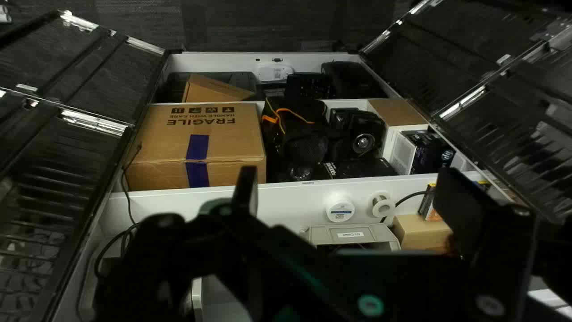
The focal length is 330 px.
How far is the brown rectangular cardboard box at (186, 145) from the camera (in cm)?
80.2
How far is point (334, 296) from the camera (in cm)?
7.0
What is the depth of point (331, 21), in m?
1.524
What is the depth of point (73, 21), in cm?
118.8
